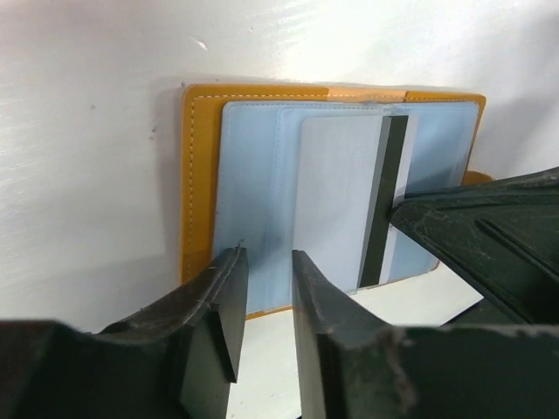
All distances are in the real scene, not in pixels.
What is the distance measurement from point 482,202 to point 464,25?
8.3cm

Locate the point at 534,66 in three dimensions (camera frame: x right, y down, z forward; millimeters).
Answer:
(143, -80, 211)

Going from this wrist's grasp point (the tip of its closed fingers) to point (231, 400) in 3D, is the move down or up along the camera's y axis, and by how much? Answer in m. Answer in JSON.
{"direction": "down", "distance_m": 0.081}

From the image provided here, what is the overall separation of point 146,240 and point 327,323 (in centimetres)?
8.7

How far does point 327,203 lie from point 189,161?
6.5 centimetres

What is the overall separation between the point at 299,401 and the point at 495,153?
190 millimetres

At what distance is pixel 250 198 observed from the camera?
148mm

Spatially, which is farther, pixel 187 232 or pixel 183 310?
pixel 187 232

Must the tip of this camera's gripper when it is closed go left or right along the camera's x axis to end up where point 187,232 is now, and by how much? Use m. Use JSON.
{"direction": "left", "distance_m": 0.029}

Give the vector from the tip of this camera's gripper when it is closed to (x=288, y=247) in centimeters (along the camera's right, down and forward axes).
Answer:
(0.9, -0.2, 1.7)

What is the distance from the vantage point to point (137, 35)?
0.11m

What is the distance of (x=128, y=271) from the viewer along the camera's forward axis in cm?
13.9

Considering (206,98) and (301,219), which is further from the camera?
(301,219)

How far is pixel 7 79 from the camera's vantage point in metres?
0.10

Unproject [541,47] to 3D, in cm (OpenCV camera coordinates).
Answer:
(14.4, -8.9, 20.8)

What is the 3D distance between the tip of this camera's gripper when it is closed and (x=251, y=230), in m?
0.01

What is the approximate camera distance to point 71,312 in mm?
134

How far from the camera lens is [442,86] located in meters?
0.18

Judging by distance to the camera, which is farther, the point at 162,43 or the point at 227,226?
the point at 227,226

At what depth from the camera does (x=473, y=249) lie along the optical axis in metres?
0.16

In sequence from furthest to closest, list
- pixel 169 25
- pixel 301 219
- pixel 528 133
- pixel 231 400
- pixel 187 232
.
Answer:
pixel 528 133, pixel 231 400, pixel 301 219, pixel 187 232, pixel 169 25

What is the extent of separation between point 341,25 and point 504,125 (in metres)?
0.13

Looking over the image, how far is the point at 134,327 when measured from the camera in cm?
7.1

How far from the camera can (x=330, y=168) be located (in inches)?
6.29

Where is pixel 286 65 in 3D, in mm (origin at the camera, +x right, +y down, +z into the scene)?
(2, -53, 139)

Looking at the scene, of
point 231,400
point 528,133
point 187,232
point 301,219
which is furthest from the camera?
point 528,133

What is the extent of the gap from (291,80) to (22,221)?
4.02 inches
